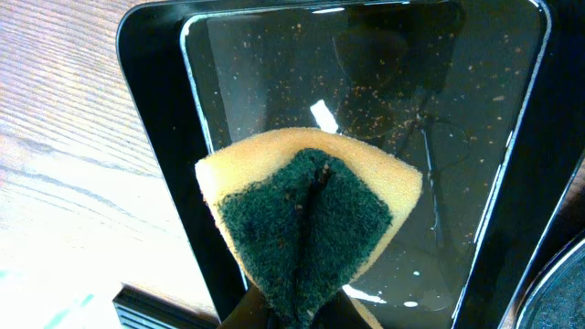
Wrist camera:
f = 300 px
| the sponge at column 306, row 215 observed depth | 7cm |
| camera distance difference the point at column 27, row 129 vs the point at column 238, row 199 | 18cm |
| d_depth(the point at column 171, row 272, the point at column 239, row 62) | 15cm |
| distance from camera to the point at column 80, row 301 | 44cm |
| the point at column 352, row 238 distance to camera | 7cm |
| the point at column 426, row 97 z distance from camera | 15cm |
